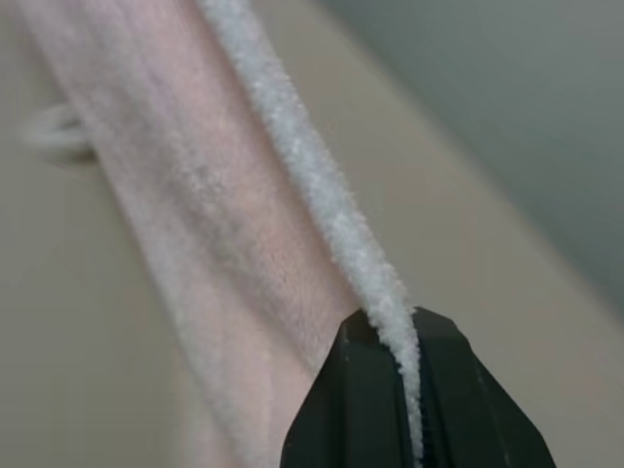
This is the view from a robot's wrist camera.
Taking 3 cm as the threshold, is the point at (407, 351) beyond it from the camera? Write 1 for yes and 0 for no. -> 1
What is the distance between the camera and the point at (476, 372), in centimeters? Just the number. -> 6.9
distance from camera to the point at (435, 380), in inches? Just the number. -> 2.7
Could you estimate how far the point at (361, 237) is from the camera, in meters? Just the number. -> 0.085
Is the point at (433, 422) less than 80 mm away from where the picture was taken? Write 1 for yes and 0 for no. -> 1
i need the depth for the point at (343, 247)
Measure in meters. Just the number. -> 0.084
